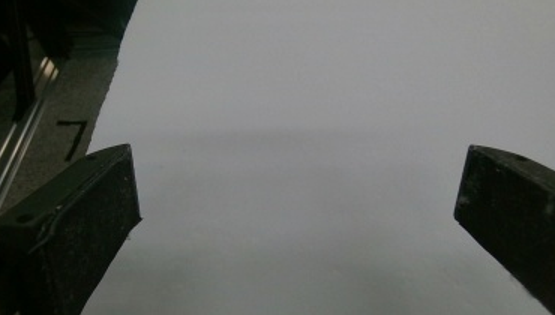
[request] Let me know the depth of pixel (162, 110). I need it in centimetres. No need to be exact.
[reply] 18 centimetres
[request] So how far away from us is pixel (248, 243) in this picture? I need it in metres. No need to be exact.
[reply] 0.13 metres
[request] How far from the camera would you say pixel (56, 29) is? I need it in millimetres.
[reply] 1152 millimetres
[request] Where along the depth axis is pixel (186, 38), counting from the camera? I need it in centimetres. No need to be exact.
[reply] 22 centimetres
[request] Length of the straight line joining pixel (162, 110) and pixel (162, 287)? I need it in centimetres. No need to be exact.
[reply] 10 centimetres
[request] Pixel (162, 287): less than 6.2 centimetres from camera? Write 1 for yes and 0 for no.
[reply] 0
